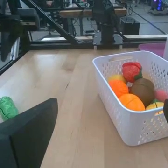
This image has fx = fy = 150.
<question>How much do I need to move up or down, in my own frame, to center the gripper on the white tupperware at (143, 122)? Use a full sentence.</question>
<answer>Viewed through the wrist-mounted camera, the white tupperware at (143, 122) is displaced vertically from the gripper's boresight by 71 mm down.</answer>
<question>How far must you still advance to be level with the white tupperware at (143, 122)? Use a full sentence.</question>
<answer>The approach-axis offset between the TCP and the white tupperware at (143, 122) is 84 mm.</answer>
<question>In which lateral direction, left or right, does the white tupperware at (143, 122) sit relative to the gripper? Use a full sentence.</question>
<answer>Horizontally, the white tupperware at (143, 122) is offset from the gripper to the right.</answer>
